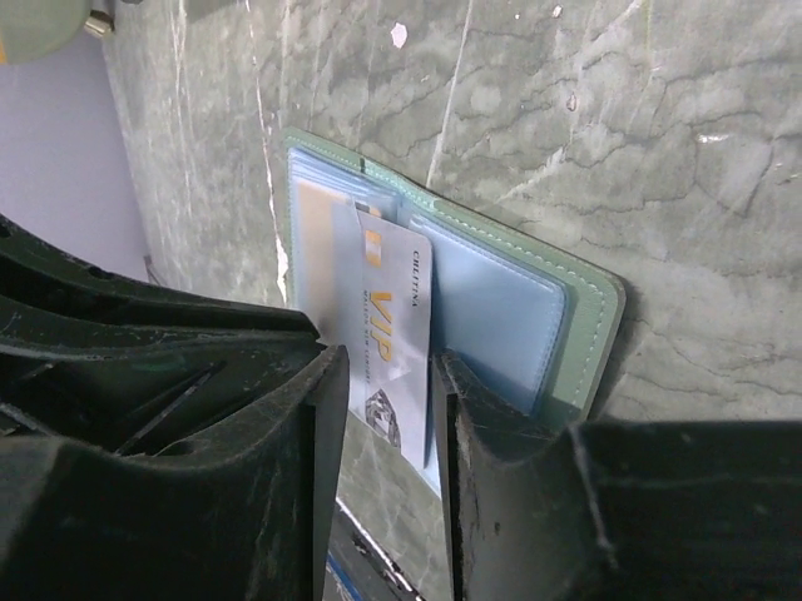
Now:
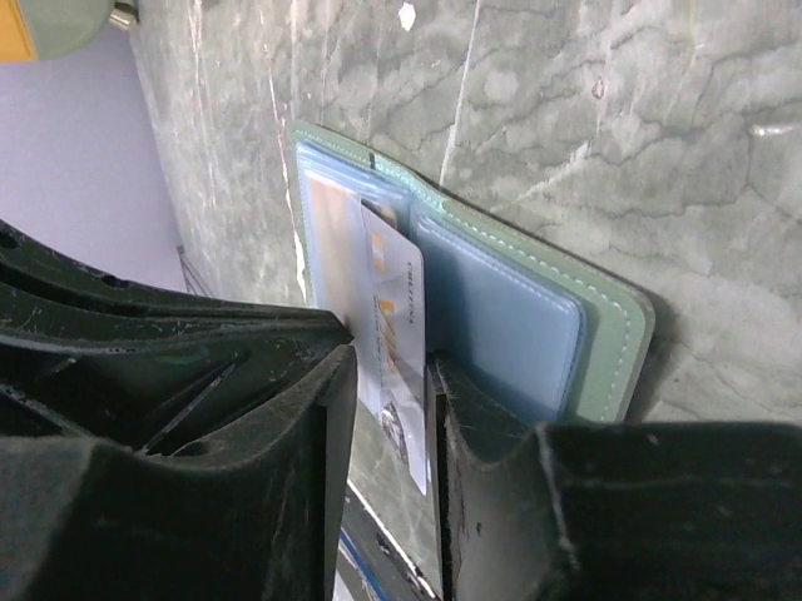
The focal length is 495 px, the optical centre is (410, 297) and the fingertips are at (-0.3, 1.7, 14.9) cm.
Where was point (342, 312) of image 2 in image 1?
[324, 315]
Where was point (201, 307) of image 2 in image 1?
[183, 302]
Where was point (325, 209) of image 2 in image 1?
[313, 213]
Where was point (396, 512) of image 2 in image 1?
[374, 509]
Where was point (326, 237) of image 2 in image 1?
[313, 240]
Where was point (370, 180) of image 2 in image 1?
[361, 183]
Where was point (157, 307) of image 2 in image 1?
[139, 299]
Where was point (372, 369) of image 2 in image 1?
[356, 363]
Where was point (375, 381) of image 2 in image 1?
[359, 374]
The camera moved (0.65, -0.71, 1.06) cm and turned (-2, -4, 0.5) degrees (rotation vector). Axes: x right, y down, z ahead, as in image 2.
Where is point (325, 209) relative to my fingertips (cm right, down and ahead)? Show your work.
Same point in image 1: (313, 213)
Lens distortion: small
With the camera's turn undone = (313, 213) rotated by (2, 4, -0.5) degrees = (347, 197)
Shift in x = 347 − 325 = 22 px
Pixels from centre = 347 − 410 = -63 px
Depth = (focal length × move right − pixels from centre × move ahead) ÷ shift = (495 × 0.65 − (-63) × 1.06) ÷ 22 = (321.75 − (-66.78)) ÷ 22 = 388.53 ÷ 22 = 17.7 cm
Right of the camera = (x − centre x) × depth ÷ focal length = (325 − 410) × 17.7 ÷ 495 = -3.0 cm
Down from the camera = (y − centre y) × depth ÷ focal length = (209 − 297) × 17.7 ÷ 495 = -3.1 cm
From the fingertips = (right, down, depth) − fingertips = (-3.0, -3.1, 17.7) − (-0.3, 1.7, 14.9) = (-2.7, -4.8, 2.8) cm
Would closing now pinch that exact spot? no
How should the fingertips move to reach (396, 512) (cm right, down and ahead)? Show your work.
Same point in image 1: (374, 509)
Lens distortion: small
With the camera's turn undone = (374, 509) rotated by (2, 4, -0.5) degrees = (411, 488)
Shift in y = 488 − 512 = -24 px
Pixels from centre = 488 − 297 = 191 px
Depth = (focal length × move down − pixels from centre × move ahead) ÷ shift = (495 × (-0.71) − 191 × 1.06) ÷ (-24) = (-351.45 − 202.46) ÷ (-24) = -553.91 ÷ (-24) = 23.1 cm
Right of the camera = (x − centre x) × depth ÷ focal length = (396 − 410) × 23.1 ÷ 495 = -0.7 cm
Down from the camera = (y − centre y) × depth ÷ focal length = (512 − 297) × 23.1 ÷ 495 = 10.0 cm
From the fingertips = (right, down, depth) − fingertips = (-0.7, 10.0, 23.1) − (-0.3, 1.7, 14.9) = (-0.4, 8.3, 8.2) cm
Would closing now pinch that exact spot? no
